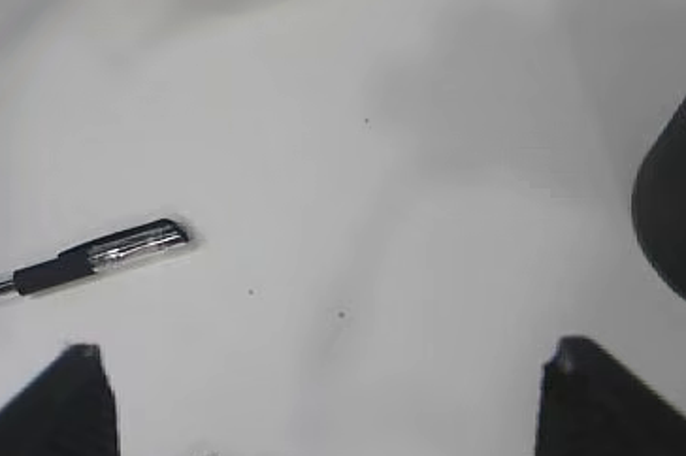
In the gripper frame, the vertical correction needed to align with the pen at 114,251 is 10.4 cm down.
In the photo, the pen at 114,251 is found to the left of the gripper.
